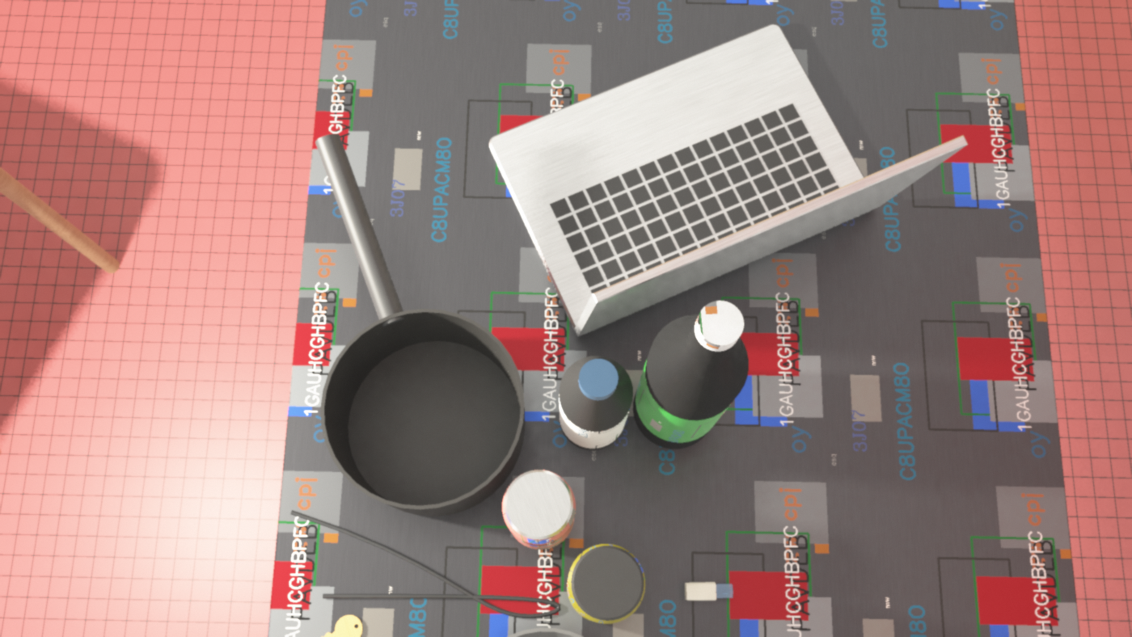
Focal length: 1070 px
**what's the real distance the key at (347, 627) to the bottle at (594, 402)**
approximately 311 mm

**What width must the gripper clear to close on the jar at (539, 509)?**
approximately 58 mm

